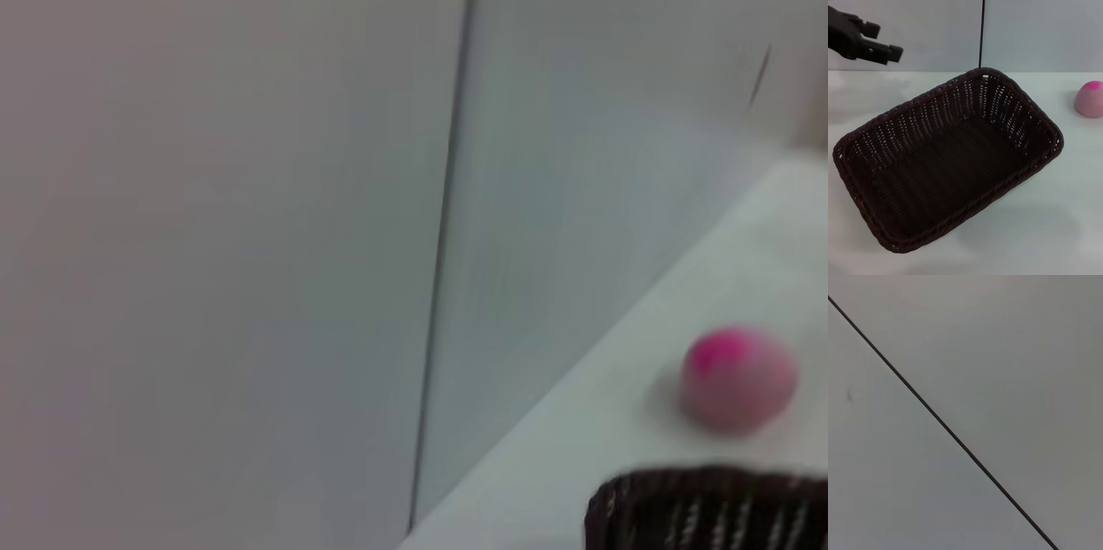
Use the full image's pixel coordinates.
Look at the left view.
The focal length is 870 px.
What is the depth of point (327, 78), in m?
0.234
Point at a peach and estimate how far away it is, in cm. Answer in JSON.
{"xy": [738, 375], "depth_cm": 50.6}
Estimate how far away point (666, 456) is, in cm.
51.3
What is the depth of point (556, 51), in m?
0.347
